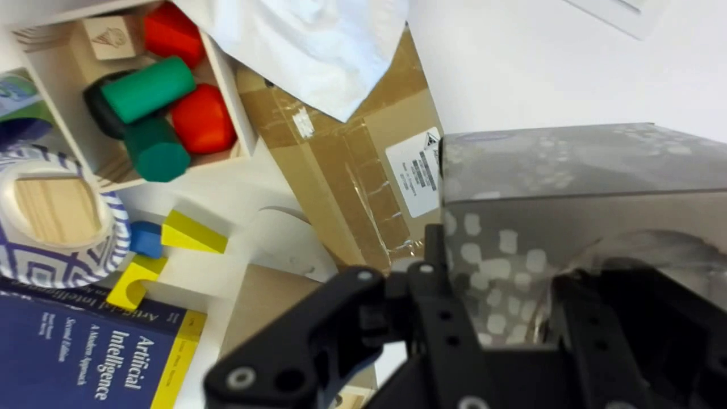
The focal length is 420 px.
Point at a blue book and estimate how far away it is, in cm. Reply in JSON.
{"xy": [94, 355], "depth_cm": 44.3}
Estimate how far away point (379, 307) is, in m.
0.120
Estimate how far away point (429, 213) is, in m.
0.398
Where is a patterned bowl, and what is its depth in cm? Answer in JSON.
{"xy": [41, 264], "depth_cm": 40.7}
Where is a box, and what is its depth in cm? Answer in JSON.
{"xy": [359, 165], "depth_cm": 37.2}
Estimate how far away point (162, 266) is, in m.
0.429
